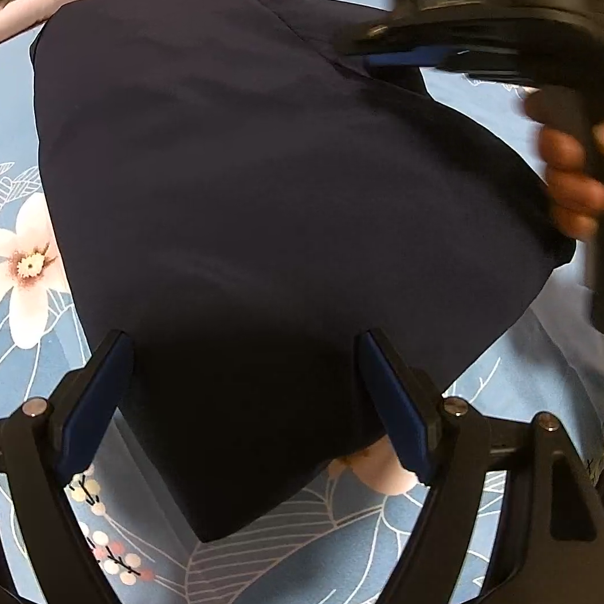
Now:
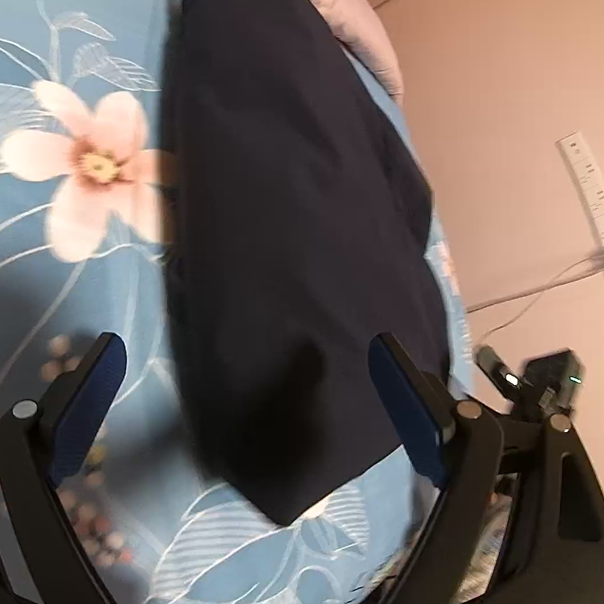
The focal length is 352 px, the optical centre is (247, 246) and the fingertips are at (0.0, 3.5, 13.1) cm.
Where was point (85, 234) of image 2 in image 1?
[36, 319]
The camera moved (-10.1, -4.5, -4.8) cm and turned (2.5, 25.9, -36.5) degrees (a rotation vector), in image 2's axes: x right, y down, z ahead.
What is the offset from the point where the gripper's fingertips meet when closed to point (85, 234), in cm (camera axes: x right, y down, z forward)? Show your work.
In image 1: (36, 319)
Lens distortion: too large to triangulate
Depth ≈ 14.1 cm
Right of the camera ≈ -7.0 cm
Down from the camera ≈ -0.5 cm
From the fingertips = (right, down, depth) − fingertips = (-7.0, -0.5, 14.1) − (0.0, 3.5, 13.1) = (-7.0, -4.0, 1.0) cm
Is that point where the fingertips would close? no
